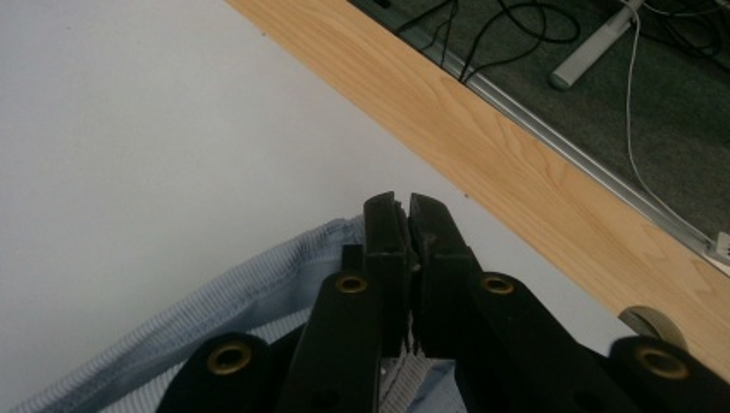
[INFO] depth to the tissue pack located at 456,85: No tissue pack visible
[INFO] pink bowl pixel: No pink bowl in this image
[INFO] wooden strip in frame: YES
